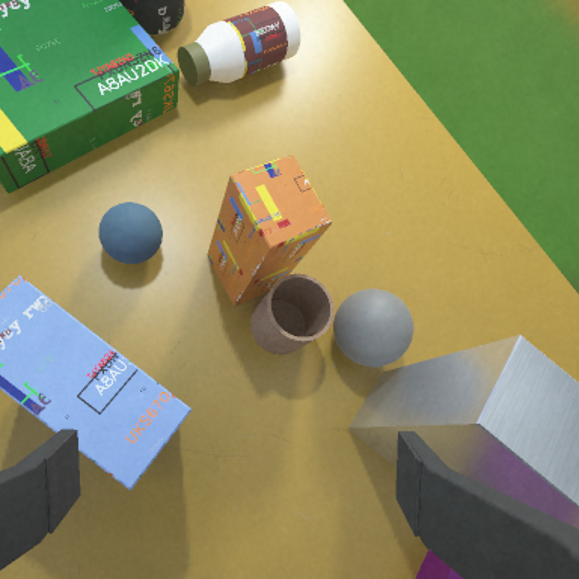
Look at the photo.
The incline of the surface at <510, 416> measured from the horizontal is 0 degrees.
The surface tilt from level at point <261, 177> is 0 degrees.
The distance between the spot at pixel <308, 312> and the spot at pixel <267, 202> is 11.7 centimeters.
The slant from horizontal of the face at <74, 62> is 0 degrees.
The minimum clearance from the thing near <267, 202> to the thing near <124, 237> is 3.4 centimeters.
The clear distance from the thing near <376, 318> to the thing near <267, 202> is 4.4 centimeters.
